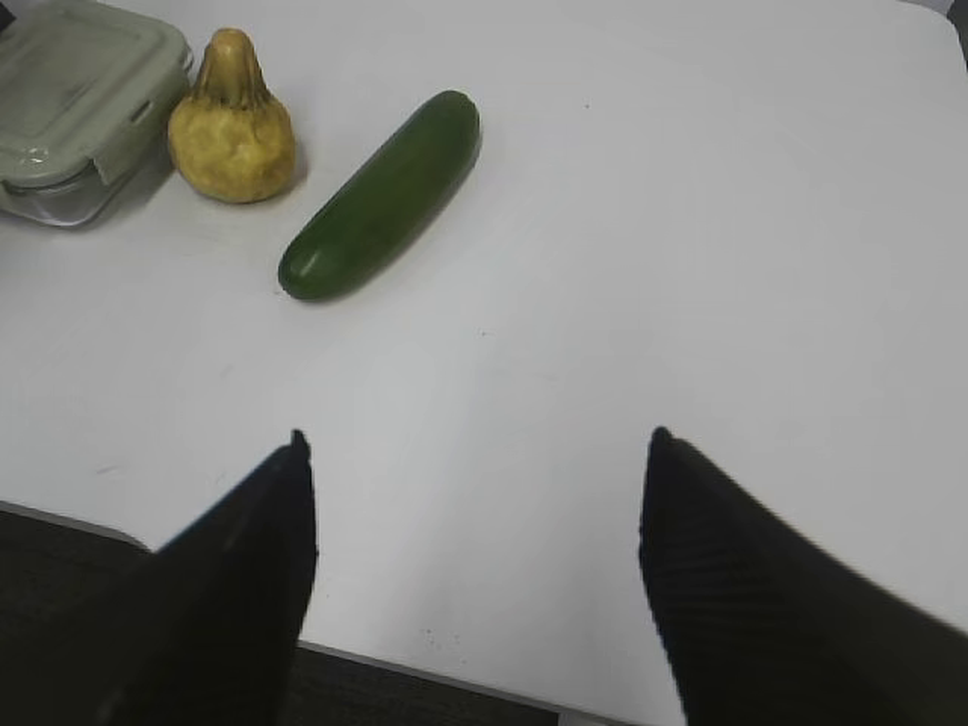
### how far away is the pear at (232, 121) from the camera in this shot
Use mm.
397 mm

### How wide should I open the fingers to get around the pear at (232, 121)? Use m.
0.065 m

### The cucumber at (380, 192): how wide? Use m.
0.049 m

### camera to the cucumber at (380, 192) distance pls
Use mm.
407 mm

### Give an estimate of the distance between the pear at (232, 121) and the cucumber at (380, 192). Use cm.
8.6 cm

